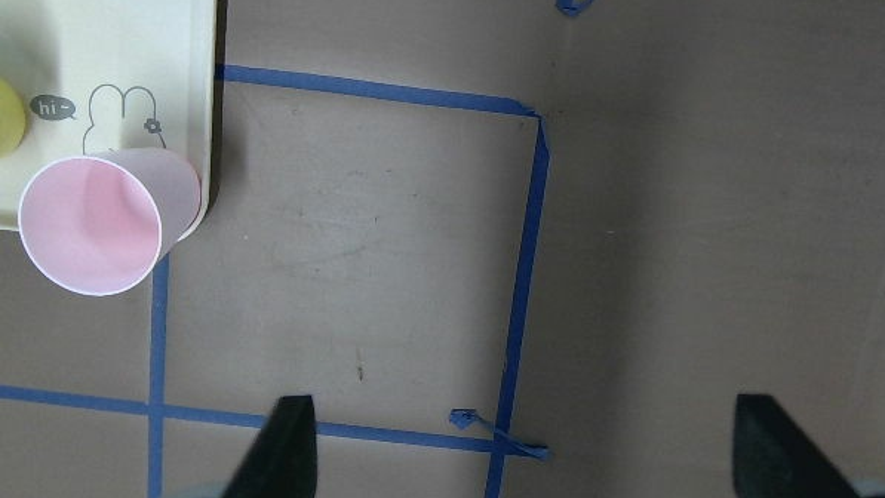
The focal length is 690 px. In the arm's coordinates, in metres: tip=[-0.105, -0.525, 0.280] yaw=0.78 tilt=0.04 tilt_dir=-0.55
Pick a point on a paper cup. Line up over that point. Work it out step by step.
Paper cup: at (107, 214)
Spot straight below the gripper: (496, 183)
Gap right in the picture ≈ -0.244 m
Gap up in the picture ≈ -0.011 m
Picture right, in the arm's axes = (cos(yaw), sin(yaw)) = (cos(0.78), sin(0.78)) = (0.711, 0.703)
Picture up, in the arm's axes = (-sin(yaw), cos(yaw)) = (-0.703, 0.711)
Move = gap right × picture right + gap up × picture up = -0.244 × (0.711, 0.703) + (-0.011) × (-0.703, 0.711) = (-0.166, -0.179) m
New position = tip + move = (-0.105, -0.525) + (-0.166, -0.179) = (-0.271, -0.704) m
Distance to move = √((-0.166)² + (-0.179)²) = 0.244 m
Lined up before moving (within 0.02 m)? 0.244 ≥ 0.02, so no
